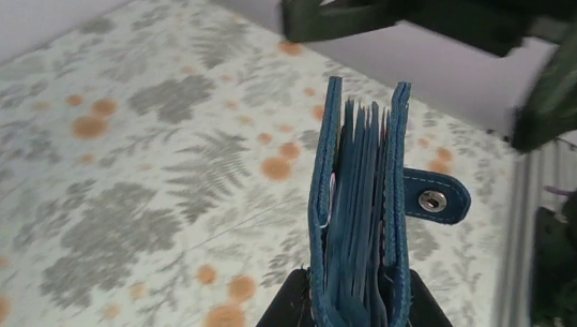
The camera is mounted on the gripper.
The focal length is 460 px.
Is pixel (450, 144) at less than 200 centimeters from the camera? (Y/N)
Y

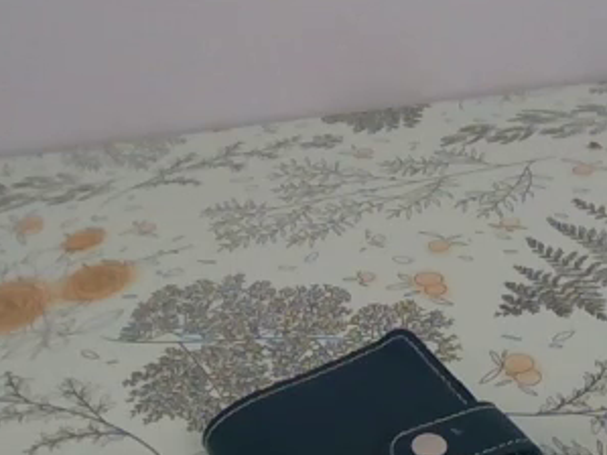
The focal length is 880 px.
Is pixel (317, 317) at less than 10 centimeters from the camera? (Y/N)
N

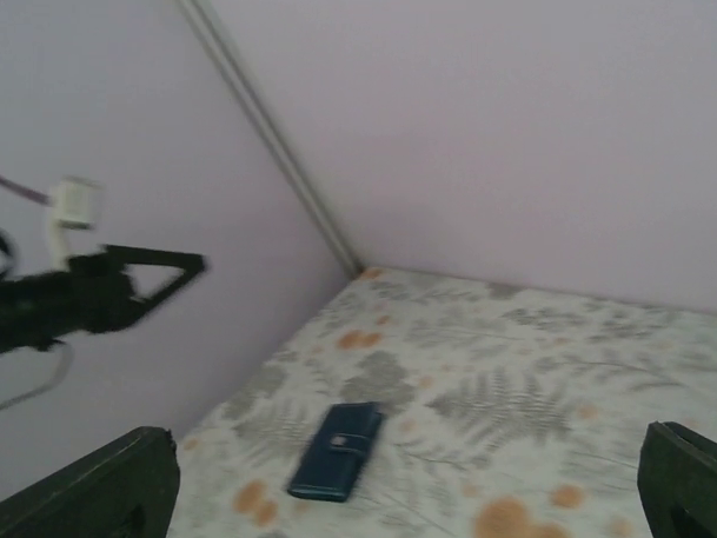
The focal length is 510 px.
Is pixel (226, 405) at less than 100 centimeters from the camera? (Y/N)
Y

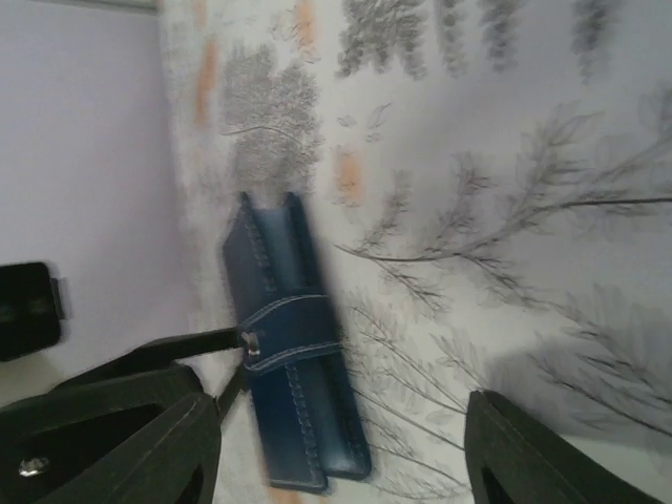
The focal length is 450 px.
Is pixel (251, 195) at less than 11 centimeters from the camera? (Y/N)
N

